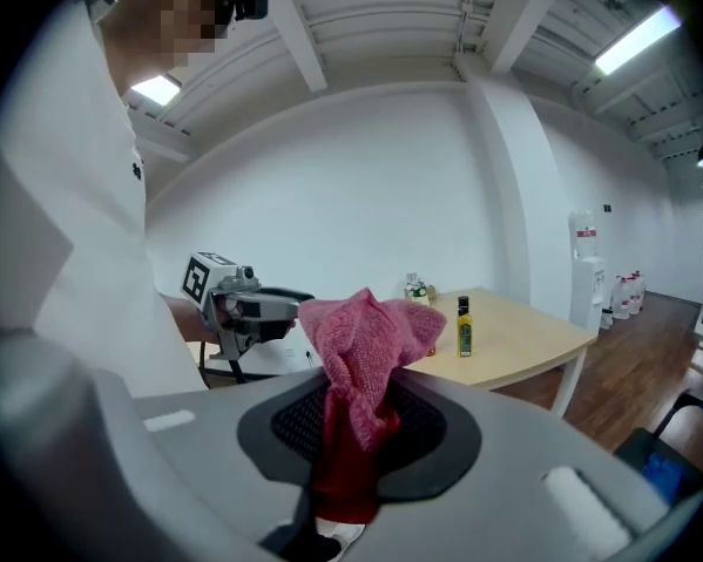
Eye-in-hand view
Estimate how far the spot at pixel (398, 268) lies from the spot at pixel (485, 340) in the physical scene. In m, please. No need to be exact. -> About 0.86 m
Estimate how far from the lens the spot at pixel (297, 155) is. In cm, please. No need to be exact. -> About 134 cm
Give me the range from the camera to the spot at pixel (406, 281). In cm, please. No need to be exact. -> About 128 cm
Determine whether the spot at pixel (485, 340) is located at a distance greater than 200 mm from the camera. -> Yes
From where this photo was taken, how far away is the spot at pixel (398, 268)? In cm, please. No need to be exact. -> About 133 cm
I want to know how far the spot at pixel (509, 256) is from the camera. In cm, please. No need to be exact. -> About 111 cm
